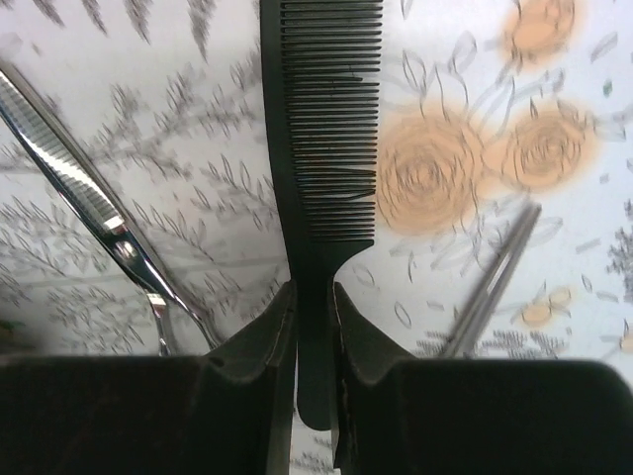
The distance between the lens and the spot at (118, 59) is 12 cm.
The image puts the spot at (607, 220) at a depth of 14 cm.
The spot at (484, 72) lies at roughly 12 cm from the camera.
